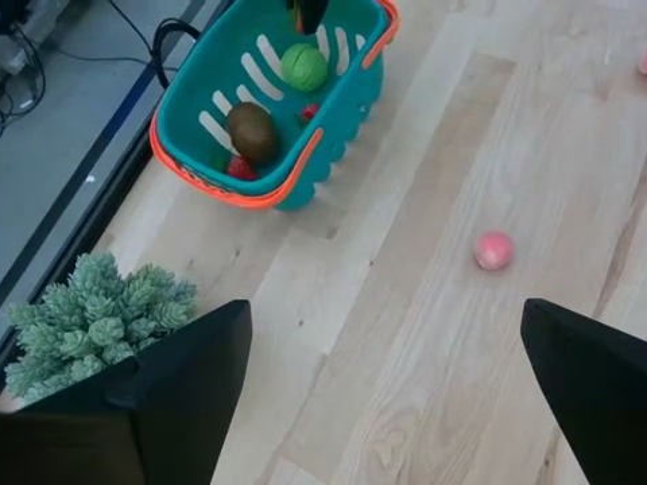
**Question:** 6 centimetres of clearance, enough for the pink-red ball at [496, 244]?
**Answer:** yes

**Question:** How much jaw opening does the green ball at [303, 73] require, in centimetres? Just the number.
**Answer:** 4.8

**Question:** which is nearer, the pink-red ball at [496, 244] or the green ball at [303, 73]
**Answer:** pink-red ball

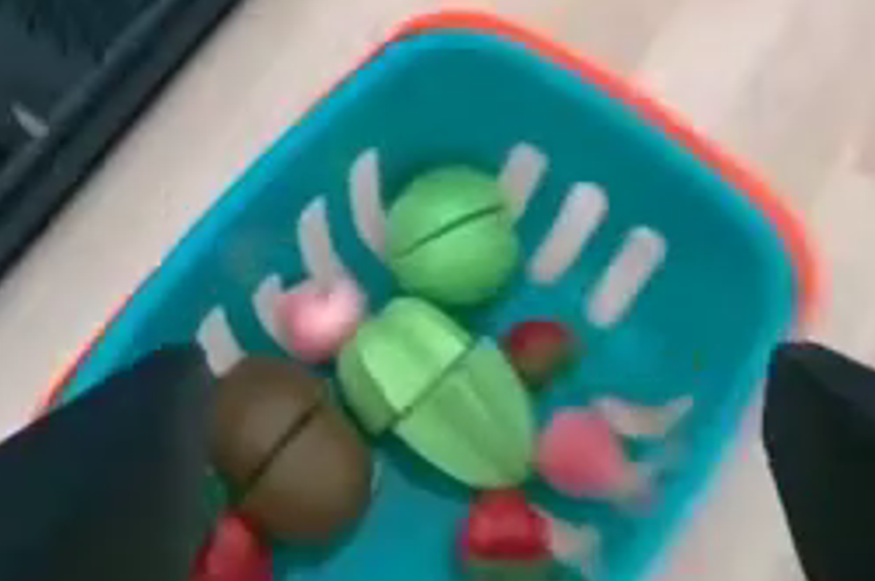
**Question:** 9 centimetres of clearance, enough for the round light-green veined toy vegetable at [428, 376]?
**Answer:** yes

